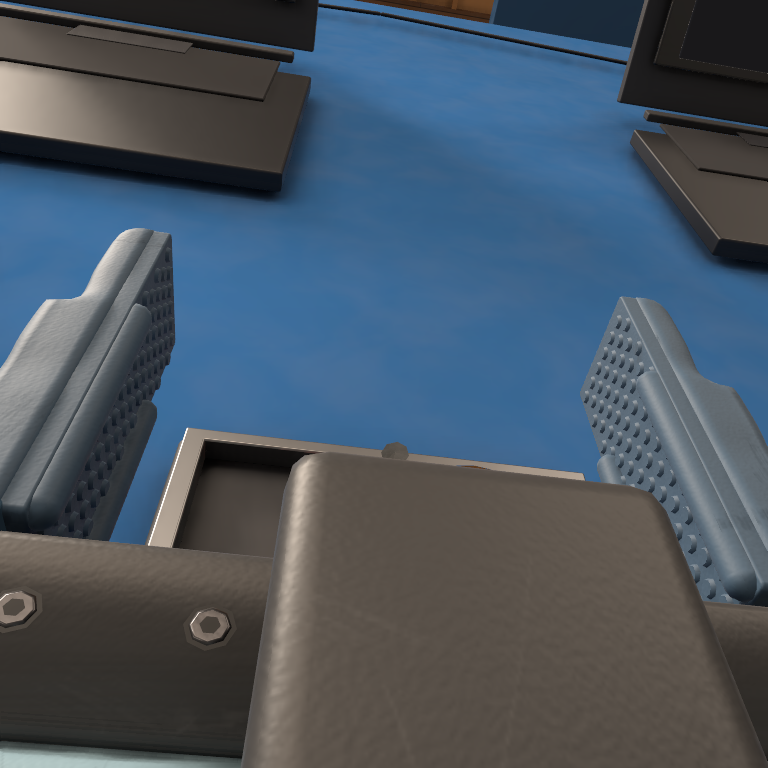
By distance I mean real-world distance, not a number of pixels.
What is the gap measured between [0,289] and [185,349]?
0.329ft

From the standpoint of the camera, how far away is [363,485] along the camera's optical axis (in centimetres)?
5.4

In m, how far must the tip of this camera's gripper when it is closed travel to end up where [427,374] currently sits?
0.19

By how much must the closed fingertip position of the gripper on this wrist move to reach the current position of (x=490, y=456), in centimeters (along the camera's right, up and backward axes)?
(4.4, -4.6, -15.0)

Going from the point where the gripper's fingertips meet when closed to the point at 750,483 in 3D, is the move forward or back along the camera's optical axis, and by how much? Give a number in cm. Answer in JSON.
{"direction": "back", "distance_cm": 4.8}

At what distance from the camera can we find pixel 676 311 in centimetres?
43.5

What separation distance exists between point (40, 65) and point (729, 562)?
60.4cm

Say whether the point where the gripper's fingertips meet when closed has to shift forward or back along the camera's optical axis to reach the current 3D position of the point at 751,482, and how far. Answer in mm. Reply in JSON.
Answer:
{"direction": "back", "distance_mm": 48}

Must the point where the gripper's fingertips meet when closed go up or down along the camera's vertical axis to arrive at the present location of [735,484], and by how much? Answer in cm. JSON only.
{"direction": "down", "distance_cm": 3.0}

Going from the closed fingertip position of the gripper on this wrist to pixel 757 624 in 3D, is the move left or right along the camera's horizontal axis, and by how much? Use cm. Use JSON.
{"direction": "right", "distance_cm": 3.9}

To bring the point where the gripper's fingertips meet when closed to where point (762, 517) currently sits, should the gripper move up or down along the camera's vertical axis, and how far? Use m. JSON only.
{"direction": "down", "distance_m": 0.034}

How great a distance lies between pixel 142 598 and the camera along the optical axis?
68 millimetres

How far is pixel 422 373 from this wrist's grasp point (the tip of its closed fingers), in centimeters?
19.0

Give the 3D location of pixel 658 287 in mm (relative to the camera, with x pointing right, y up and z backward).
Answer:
(177, 62, -457)

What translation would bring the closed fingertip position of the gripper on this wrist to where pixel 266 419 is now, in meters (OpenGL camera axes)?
(-0.052, -0.030, -0.146)

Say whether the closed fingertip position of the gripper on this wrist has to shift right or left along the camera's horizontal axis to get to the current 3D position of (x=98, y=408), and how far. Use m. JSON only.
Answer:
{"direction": "left", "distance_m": 0.043}

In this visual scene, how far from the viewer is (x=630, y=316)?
0.482 feet

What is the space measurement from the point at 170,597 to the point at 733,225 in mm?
534

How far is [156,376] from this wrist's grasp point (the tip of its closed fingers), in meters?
0.05

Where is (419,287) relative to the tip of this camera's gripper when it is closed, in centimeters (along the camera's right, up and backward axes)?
(1.9, 4.1, -25.3)
